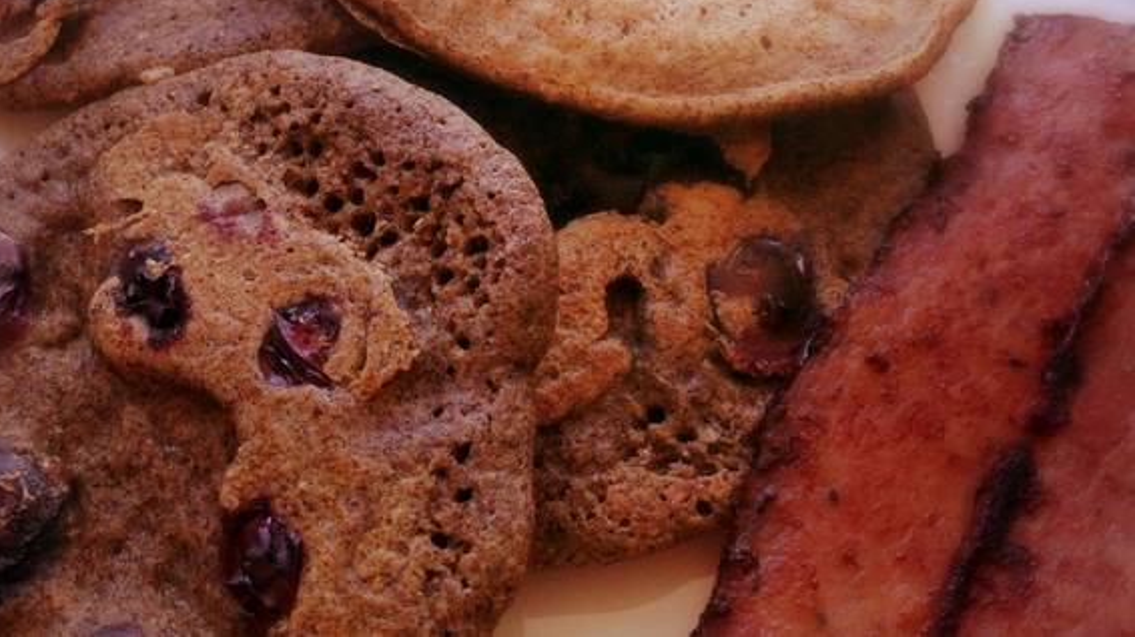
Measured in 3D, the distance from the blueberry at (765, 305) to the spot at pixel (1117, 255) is 3 centimeters.
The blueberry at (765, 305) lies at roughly 22 centimeters from the camera.
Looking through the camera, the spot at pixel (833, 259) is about 23 centimeters away.
